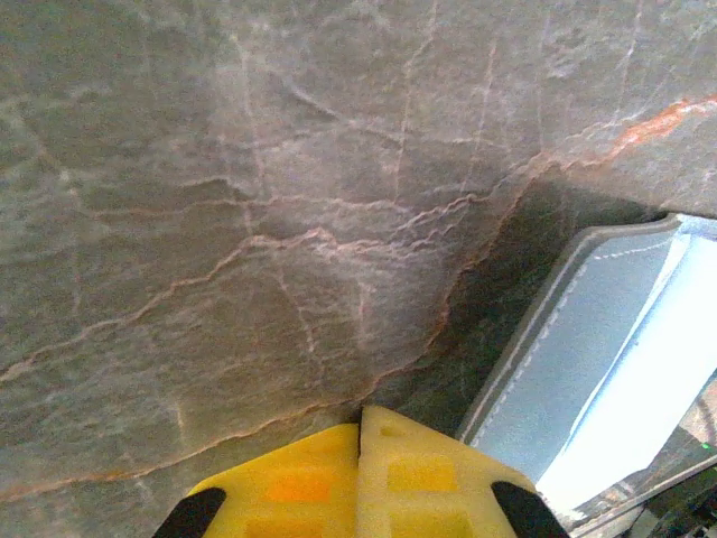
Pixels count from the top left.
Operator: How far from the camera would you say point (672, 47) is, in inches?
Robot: 3.2
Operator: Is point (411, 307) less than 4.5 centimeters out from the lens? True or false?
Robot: False.
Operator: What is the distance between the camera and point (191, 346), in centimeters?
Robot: 6.5
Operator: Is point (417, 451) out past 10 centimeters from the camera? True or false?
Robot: False.
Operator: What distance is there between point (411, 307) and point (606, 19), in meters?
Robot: 0.058
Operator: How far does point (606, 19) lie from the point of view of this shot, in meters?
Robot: 0.072
